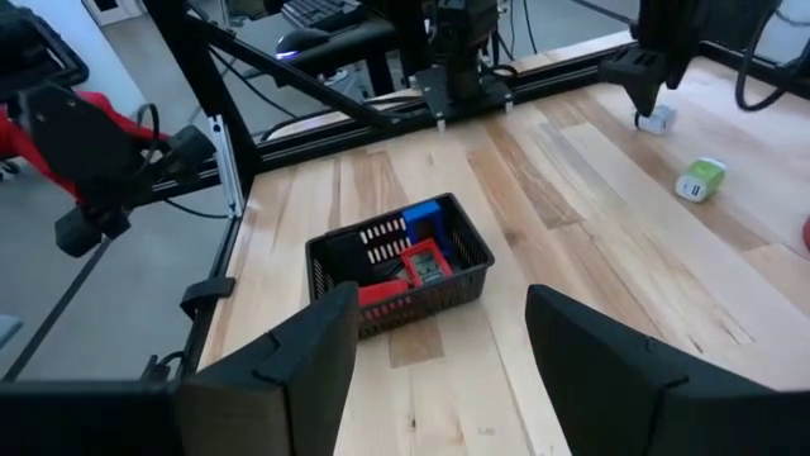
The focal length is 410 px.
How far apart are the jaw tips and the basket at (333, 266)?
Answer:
30.8 cm
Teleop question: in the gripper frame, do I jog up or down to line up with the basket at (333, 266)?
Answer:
down
